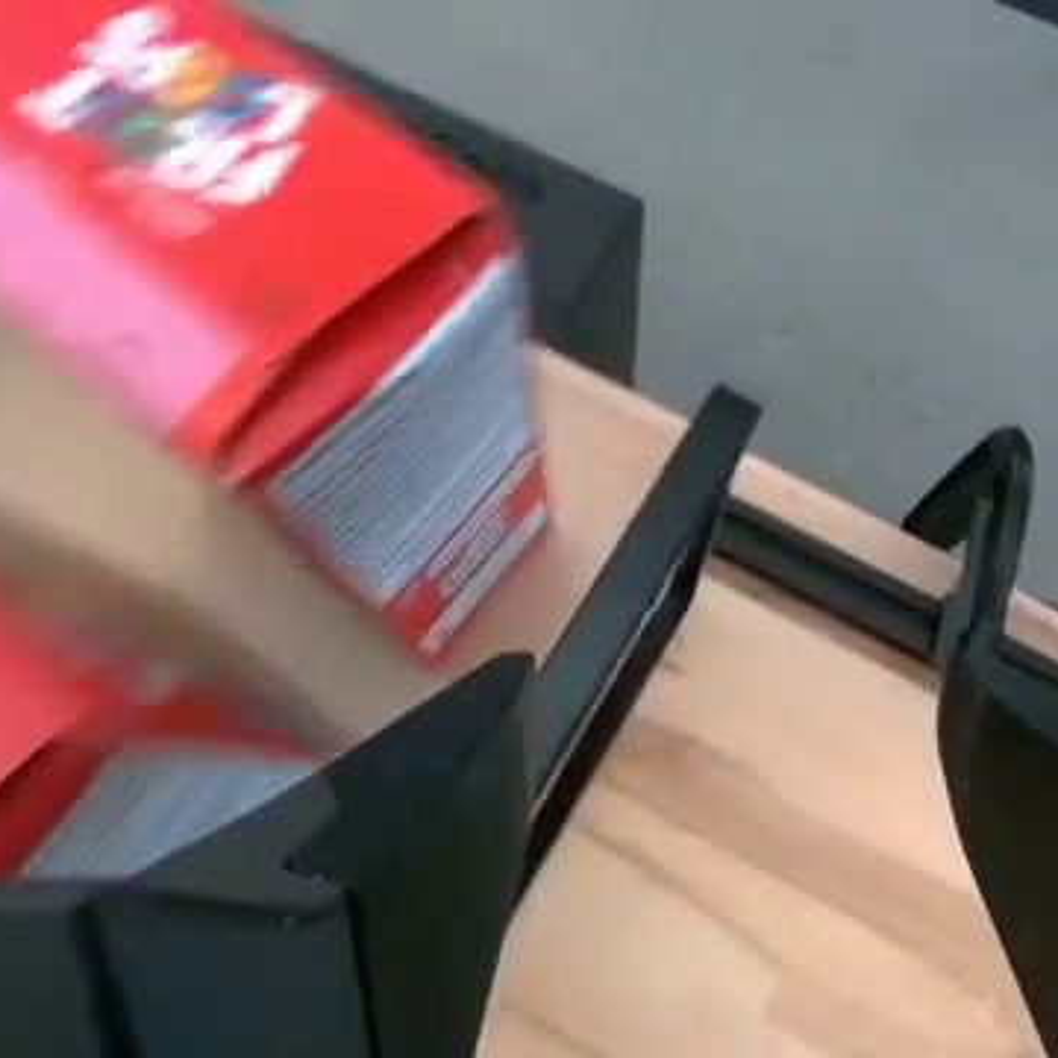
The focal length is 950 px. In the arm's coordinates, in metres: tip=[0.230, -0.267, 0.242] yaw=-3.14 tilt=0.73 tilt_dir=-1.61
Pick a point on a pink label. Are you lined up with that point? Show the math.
Pink label: at (30, 254)
Going straight down, the gripper lands at: (657, 835)
Offset right in the picture ≈ -0.074 m
Offset up in the picture ≈ 0.039 m
Picture right, in the arm's axes = (cos(yaw), sin(yaw)) = (cos(-3.14), sin(-3.14)) = (-1.000, -0.002)
Picture up, in the arm's axes = (-sin(yaw), cos(yaw)) = (0.002, -1.000)
Move = offset right × picture right + offset up × picture up = -0.074 × (-1.000, -0.002) + 0.039 × (0.002, -1.000) = (0.074, -0.039) m
New position = tip + move = (0.230, -0.267) + (0.074, -0.039) = (0.304, -0.306) m
Distance to move = √(0.074² + (-0.039)²) = 0.084 m
Lined up (within 0.02 m)? 0.084 ≥ 0.02, so no
